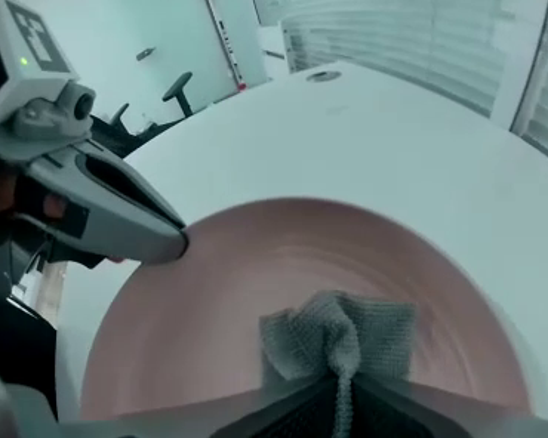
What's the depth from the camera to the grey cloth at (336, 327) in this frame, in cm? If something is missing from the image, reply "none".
9.9
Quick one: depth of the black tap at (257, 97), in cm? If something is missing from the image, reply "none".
none
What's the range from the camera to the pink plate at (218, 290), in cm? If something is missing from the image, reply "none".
15.8
